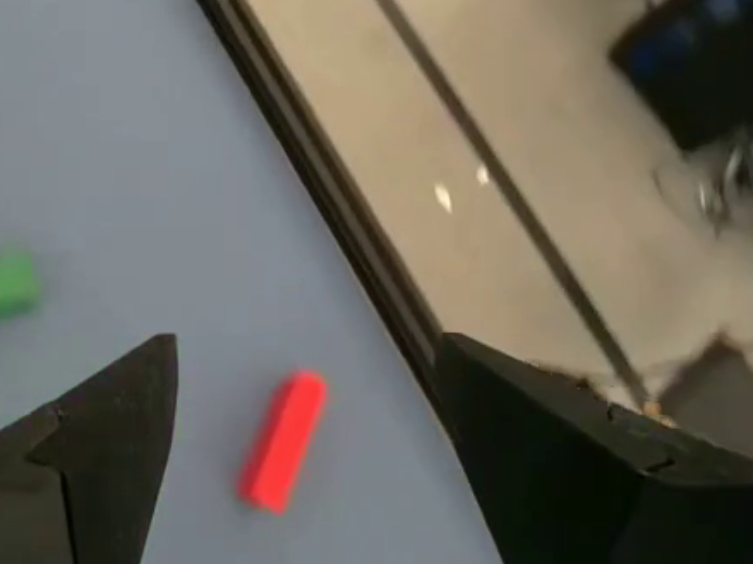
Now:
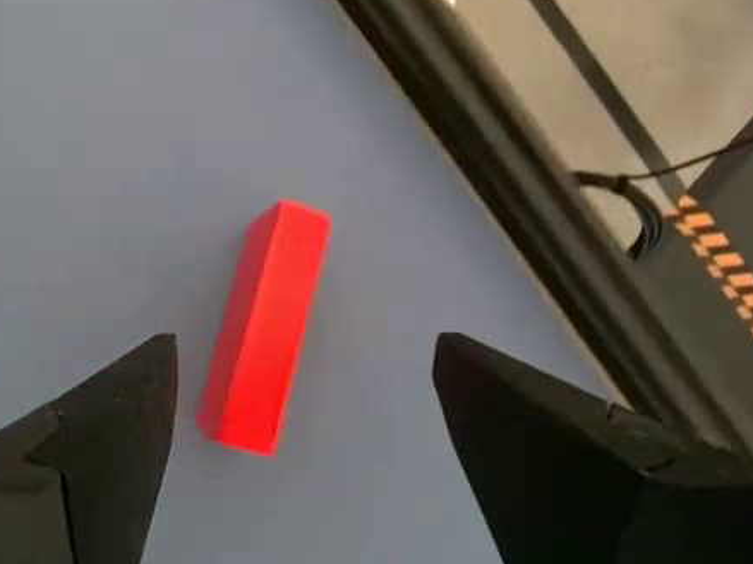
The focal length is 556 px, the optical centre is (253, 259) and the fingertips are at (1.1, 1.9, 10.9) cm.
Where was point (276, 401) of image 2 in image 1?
[288, 474]
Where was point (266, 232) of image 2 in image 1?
[288, 384]
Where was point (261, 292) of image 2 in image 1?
[283, 416]
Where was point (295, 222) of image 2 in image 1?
[306, 380]
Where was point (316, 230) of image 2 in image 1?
[317, 388]
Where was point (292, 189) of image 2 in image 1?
[304, 361]
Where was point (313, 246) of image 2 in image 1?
[314, 396]
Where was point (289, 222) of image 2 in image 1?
[302, 380]
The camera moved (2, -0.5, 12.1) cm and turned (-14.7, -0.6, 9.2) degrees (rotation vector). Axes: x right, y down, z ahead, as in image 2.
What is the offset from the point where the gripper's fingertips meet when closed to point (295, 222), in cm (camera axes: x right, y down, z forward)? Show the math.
Match in image 1: (306, 380)
Lens distortion: small
With the camera's turn undone = (306, 380) rotated by (14.7, 0.6, -9.2) degrees = (318, 226)
Shift in x = 318 − 295 = 23 px
Pixels from centre = 318 − 253 = 65 px
Depth = (focal length × move right − pixels from centre × move ahead) ÷ shift = (556 × 2 − 65 × 12.1) ÷ 23 = (1112 − 786.5) ÷ 23 = 325.5 ÷ 23 = 14.2 cm
Right of the camera = (x − centre x) × depth ÷ focal length = (295 − 253) × 14.2 ÷ 556 = 1.1 cm
Down from the camera = (y − centre y) × depth ÷ focal length = (222 − 259) × 14.2 ÷ 556 = -0.9 cm
Offset = (right, down, depth) − fingertips = (1.1, -0.9, 14.2) − (1.1, 1.9, 10.9) = (0.0, -2.8, 3.3) cm
Between the fingers? no
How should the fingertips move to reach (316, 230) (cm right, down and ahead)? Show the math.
Match in image 1: (317, 388)
Lens distortion: small, but the shift is too small to rely on once the turn is undone
Depth by eye ≈ 13.5 cm
Right of the camera = (x − centre x) × depth ÷ focal length = (316 − 253) × 13.5 ÷ 556 = 1.5 cm
Down from the camera = (y − centre y) × depth ÷ focal length = (230 − 259) × 13.5 ÷ 556 = -0.7 cm
Offset = (right, down, depth) − fingertips = (1.5, -0.7, 13.5) − (1.1, 1.9, 10.9) = (0.4, -2.6, 2.6) cm
Between the fingers? no
